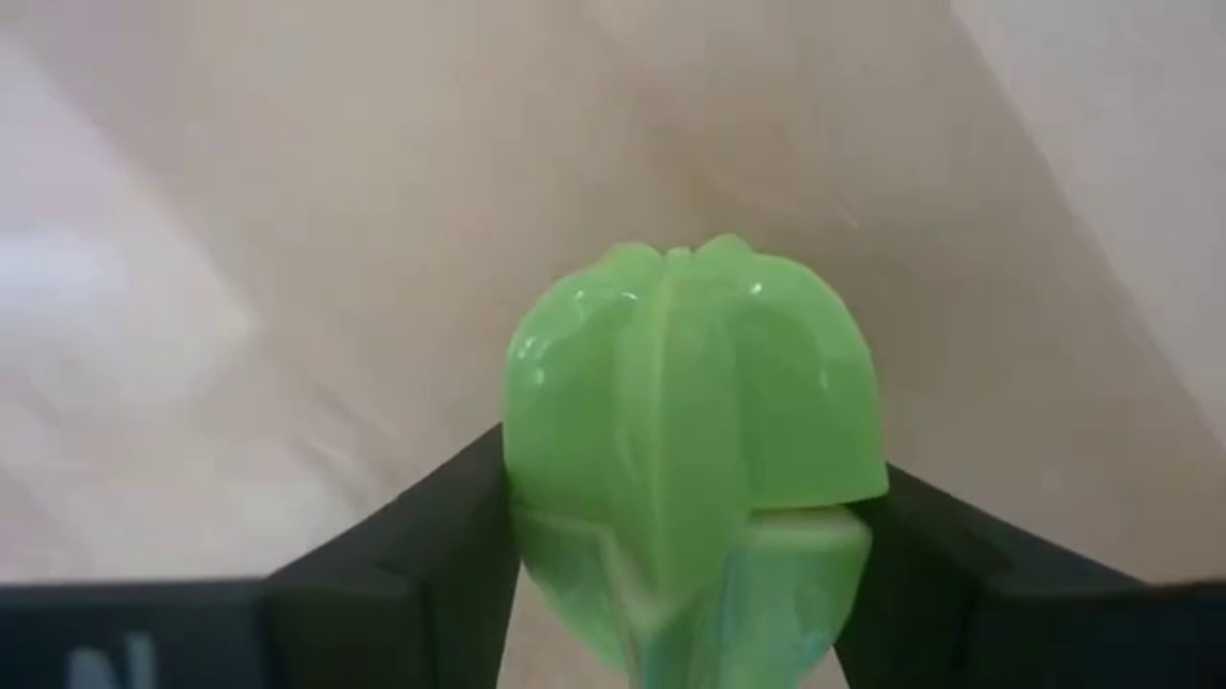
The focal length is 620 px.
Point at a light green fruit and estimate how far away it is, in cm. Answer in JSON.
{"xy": [688, 431], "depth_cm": 7.2}
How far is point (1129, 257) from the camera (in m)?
0.11
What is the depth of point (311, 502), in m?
0.15
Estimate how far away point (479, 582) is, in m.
0.07
